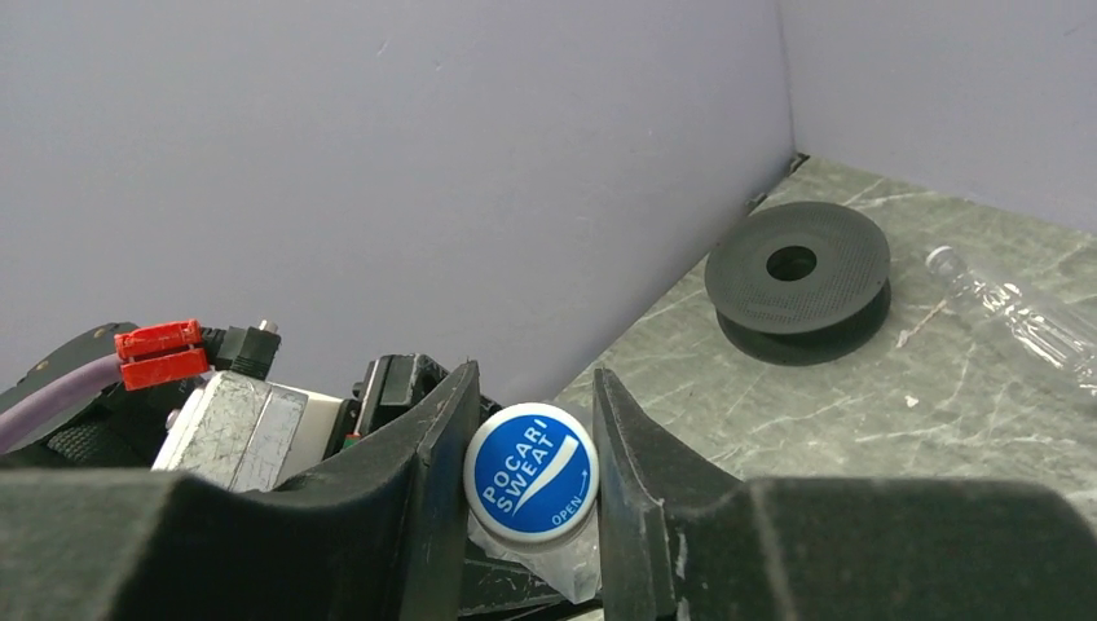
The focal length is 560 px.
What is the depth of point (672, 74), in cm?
66.8
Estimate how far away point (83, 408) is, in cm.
17.6
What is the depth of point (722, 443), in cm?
61.5
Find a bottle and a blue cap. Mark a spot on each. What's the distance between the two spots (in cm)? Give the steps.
Bottle: pixel (1022, 320), depth ≈ 55.1 cm
Blue cap: pixel (531, 459), depth ≈ 11.7 cm
Gap across the image ≈ 46.7 cm
Depth gap = 55.1 - 11.7 = 43.4 cm
Straight-line distance = √(gap across the image² + depth gap²) = √(46.7² + 43.4²) = 63.8 cm
